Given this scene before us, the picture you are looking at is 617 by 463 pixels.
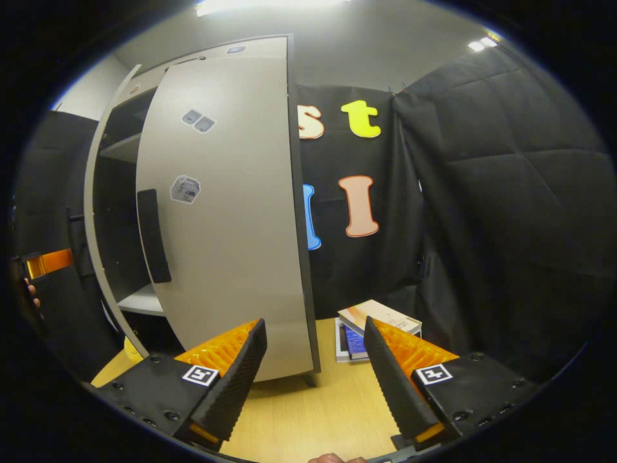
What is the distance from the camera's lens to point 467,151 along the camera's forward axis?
1.692 ft

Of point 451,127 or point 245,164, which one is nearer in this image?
point 245,164

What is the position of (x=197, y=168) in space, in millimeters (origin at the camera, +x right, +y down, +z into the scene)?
(-163, -105, 256)

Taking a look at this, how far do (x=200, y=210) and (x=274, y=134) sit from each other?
173 mm

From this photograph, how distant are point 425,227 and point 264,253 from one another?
813mm

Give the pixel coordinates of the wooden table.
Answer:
(321,418)

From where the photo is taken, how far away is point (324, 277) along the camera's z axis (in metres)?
0.828

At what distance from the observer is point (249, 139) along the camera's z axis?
272 mm

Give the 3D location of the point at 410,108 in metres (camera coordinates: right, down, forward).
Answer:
(0.504, -0.705, 0.758)

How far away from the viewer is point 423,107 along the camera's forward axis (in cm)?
67.2

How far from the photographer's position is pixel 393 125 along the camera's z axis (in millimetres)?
886

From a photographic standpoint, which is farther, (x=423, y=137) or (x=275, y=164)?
(x=423, y=137)

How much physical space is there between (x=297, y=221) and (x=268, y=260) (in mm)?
81

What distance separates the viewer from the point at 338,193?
83.2cm

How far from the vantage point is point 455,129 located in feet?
1.771

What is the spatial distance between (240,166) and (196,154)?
0.075 meters

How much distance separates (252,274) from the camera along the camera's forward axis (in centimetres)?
29.6

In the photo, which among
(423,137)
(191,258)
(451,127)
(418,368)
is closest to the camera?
(418,368)
